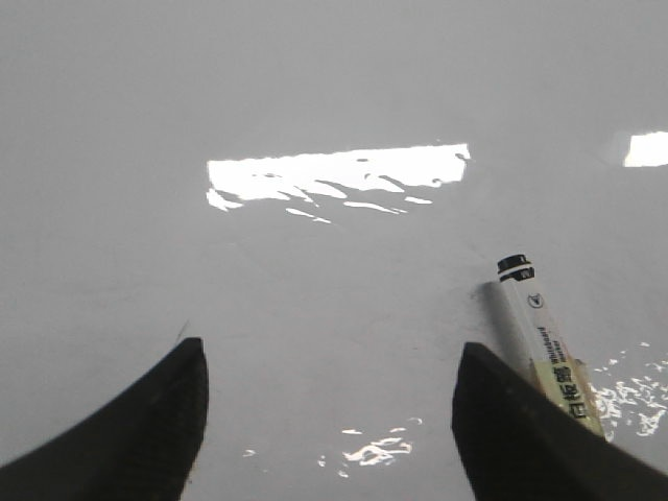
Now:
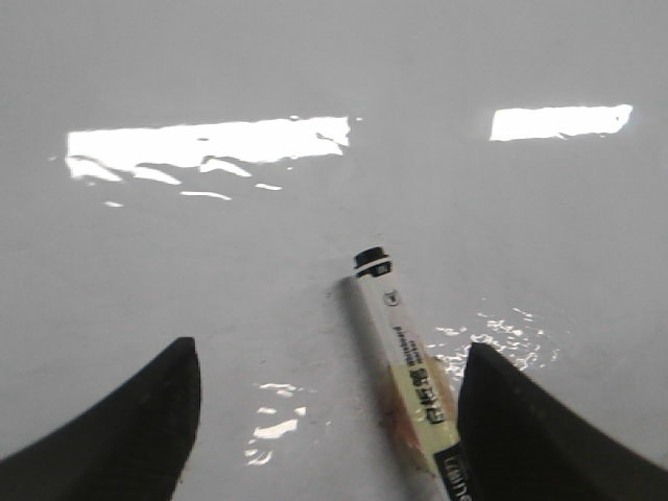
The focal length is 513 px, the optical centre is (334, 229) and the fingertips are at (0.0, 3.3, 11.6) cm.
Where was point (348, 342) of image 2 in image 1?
[491, 340]
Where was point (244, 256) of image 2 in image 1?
[397, 258]
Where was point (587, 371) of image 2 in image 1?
out of view
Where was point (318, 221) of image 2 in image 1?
[461, 231]
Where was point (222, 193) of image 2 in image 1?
[380, 205]
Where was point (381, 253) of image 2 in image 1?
[524, 259]
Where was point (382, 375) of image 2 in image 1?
[524, 372]
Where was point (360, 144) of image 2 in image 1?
[498, 164]
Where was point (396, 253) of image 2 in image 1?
[536, 262]
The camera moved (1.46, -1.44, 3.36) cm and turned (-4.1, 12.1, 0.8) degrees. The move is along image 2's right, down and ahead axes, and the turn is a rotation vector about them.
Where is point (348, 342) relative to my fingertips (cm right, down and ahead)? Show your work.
In image 1: (491, 340)
Lens distortion: small
With the camera's turn undone = (491, 340) rotated by (4.1, -12.1, -0.8) degrees = (378, 297)
Disparity in y = 297 - 342 = -45 px
Pixels from centre = 297 - 229 = 68 px
Depth = (focal length * move down - pixels from centre * move ahead) / disparity = (513 * (-1.44) - 68 * 3.36) / (-45) = (-738.72 - 228.48) / (-45) = -967.2 / (-45) = 21.5 cm
Right of the camera = (x - centre x) * depth / focal length = (348 - 334) * 21.5 / 513 = 0.6 cm
Down from the camera = (y - centre y) * depth / focal length = (342 - 229) * 21.5 / 513 = 4.7 cm
From the fingertips = (right, down, depth) - fingertips = (0.6, 4.7, 21.5) - (0.0, 3.3, 11.6) = (0.6, 1.4, 9.9) cm
Between the fingers? no
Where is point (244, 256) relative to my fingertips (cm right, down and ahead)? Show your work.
In image 1: (397, 258)
Lens distortion: small
With the camera's turn undone = (397, 258) rotated by (4.1, -12.1, -0.8) degrees = (288, 221)
Disparity in x = 288 - 244 = 44 px
Pixels from centre = 288 - 334 = -46 px
Depth = (focal length * move right - pixels from centre * move ahead) / disparity = (513 * 1.46 - (-46) * 3.36) / 44 = (748.98 - (-154.56)) / 44 = 903.54 / 44 = 20.5 cm
Right of the camera = (x - centre x) * depth / focal length = (244 - 334) * 20.5 / 513 = -3.6 cm
Down from the camera = (y - centre y) * depth / focal length = (256 - 229) * 20.5 / 513 = 1.1 cm
From the fingertips = (right, down, depth) - fingertips = (-3.6, 1.1, 20.5) - (0.0, 3.3, 11.6) = (-3.6, -2.2, 8.9) cm
Between the fingers? no
